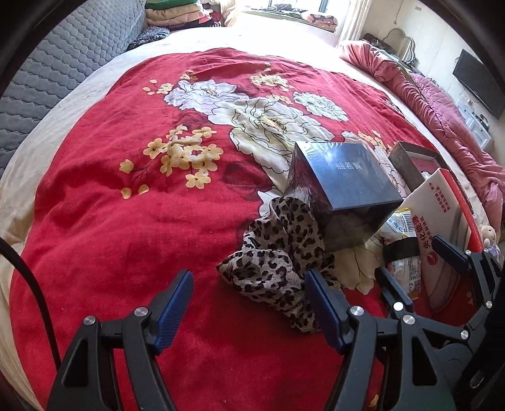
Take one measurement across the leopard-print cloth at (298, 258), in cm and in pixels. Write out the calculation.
Real span ≈ 6.3 cm
Opposite edges: (264, 303), (321, 230)
Apparent span = √((321 − 264)² + (303 − 230)²) = 93 px
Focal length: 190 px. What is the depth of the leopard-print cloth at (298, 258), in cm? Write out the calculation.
Distance from the camera = focal length × real span / apparent span = 190 × 6.3 / 93 = 12.9 cm
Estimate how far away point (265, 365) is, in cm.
11.1
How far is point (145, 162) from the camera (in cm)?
18.2
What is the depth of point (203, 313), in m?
0.127
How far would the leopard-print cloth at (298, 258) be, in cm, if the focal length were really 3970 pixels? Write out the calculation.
Distance from the camera = focal length × real span / apparent span = 3970 × 6.3 / 93 = 268.9 cm
